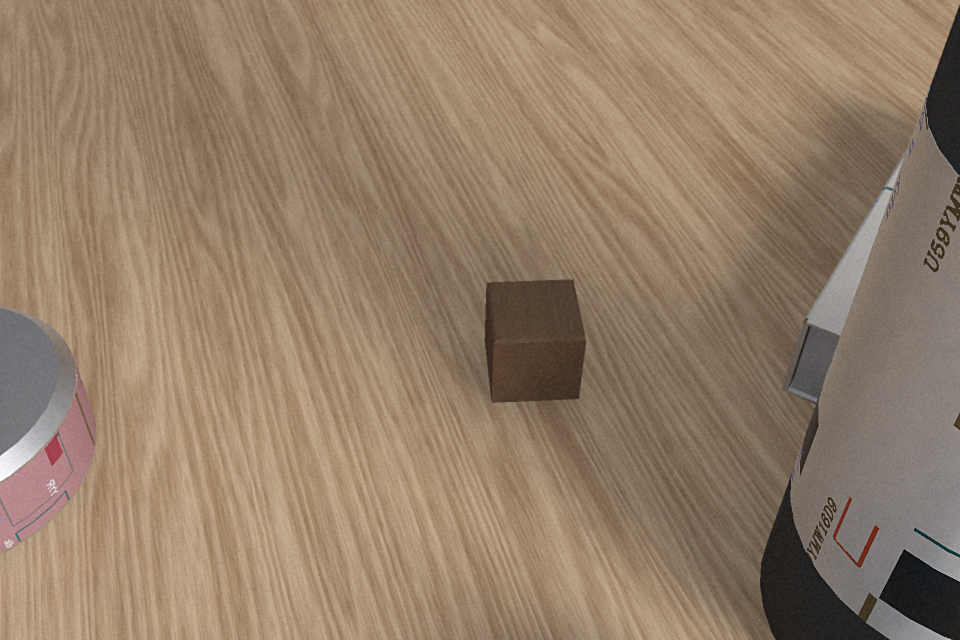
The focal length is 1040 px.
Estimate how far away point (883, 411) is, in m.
0.218
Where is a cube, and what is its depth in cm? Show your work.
Location: (534, 340)
Edge pixels: (532, 281), (538, 400)
Size in pixels = sqrt((538 - 532)**2 + (400 - 281)**2) = 119 px
True size ~ 4.0 cm
Distance from the camera = focal length * true size / size in pixels = 1040 * 4.0 / 119 = 35.0 cm
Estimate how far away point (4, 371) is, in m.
0.309
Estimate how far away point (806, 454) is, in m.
0.262
